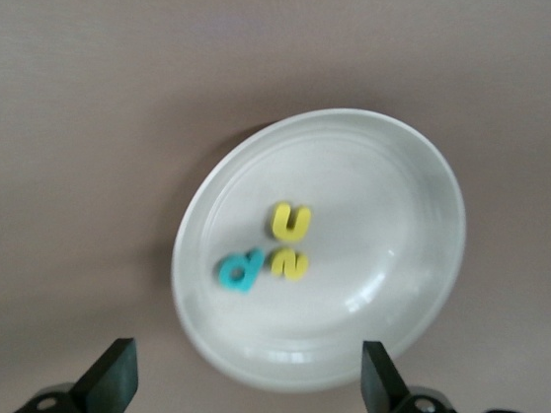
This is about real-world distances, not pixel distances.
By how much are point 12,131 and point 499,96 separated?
308 millimetres

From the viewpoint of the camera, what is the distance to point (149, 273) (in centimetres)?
25.0

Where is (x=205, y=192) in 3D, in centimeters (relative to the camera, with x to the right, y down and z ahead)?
(-3.9, -0.8, 21.6)

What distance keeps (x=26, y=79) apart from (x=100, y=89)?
0.036m

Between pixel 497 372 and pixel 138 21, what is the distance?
41.4cm

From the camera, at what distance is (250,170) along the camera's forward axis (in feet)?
0.756

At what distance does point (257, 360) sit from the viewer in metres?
0.273

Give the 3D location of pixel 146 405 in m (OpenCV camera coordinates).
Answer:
(-0.096, 0.149, 0.283)

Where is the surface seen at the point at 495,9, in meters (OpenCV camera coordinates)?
(0.142, -0.128, 0.246)

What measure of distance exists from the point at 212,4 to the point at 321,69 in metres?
0.072

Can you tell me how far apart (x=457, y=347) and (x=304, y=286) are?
0.170 meters

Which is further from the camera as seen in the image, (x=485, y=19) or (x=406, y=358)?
(x=406, y=358)

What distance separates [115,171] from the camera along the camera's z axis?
0.737 feet

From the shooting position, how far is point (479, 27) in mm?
247

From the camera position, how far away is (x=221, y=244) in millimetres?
244

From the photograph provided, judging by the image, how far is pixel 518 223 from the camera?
307 millimetres

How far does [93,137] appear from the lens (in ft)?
0.710

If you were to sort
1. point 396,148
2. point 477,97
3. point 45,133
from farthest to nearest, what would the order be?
point 477,97
point 396,148
point 45,133

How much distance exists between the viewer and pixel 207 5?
0.684 feet

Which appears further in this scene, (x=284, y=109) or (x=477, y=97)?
(x=477, y=97)

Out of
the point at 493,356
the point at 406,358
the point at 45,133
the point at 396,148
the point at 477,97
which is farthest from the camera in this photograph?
the point at 493,356

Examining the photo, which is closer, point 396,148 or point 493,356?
point 396,148

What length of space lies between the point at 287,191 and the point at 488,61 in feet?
0.534
